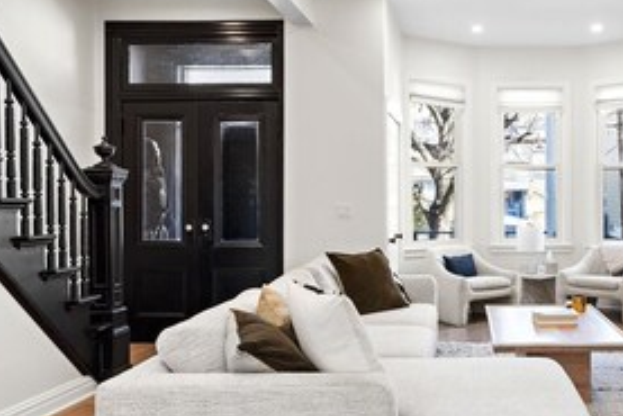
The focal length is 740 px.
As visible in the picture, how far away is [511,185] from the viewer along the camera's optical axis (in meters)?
7.83

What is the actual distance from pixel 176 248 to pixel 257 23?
1916 millimetres

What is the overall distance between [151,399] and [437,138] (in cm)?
579

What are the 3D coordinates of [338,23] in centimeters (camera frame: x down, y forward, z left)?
(-143, 585, -24)

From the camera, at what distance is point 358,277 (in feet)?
15.6

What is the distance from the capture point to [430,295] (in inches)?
218

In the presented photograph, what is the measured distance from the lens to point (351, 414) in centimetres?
228

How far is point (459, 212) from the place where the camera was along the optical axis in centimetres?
772

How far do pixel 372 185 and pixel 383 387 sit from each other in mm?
3547

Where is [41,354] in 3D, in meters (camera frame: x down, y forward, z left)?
(0.78, 4.33, 1.38)

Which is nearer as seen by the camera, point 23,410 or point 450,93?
point 23,410

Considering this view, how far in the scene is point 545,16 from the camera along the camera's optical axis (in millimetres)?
6415

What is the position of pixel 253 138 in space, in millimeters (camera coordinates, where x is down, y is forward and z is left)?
(-561, 6216, 428)

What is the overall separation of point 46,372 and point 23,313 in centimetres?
38

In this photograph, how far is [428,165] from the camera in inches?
302

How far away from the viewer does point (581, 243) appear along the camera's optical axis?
7.51 meters

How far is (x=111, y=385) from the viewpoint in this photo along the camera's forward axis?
2466 mm

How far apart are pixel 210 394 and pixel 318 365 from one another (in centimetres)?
34

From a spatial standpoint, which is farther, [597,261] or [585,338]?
[597,261]

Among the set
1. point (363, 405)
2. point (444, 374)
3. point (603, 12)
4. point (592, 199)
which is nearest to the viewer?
point (363, 405)

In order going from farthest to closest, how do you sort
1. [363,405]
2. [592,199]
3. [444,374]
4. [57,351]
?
[592,199] → [57,351] → [444,374] → [363,405]

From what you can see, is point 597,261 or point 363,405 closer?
point 363,405

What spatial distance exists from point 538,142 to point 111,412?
6.32m
